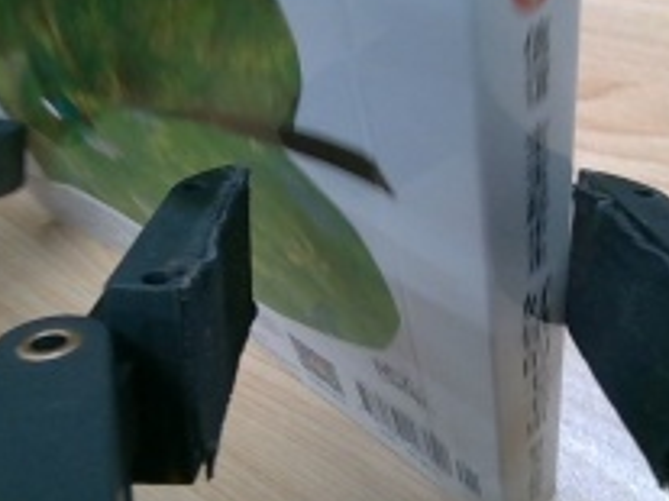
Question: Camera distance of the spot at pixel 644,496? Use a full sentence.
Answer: Relative to the camera, the spot at pixel 644,496 sits at a depth of 0.142 m.

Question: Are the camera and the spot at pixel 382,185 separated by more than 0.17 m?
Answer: no

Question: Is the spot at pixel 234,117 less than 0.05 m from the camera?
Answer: no

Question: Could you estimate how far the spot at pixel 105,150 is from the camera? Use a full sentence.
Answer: The camera sees the spot at pixel 105,150 at a depth of 0.163 m.

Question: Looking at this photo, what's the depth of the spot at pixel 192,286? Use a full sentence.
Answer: The spot at pixel 192,286 sits 0.072 m from the camera.

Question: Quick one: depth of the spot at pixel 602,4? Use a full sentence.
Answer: The camera sees the spot at pixel 602,4 at a depth of 0.256 m.

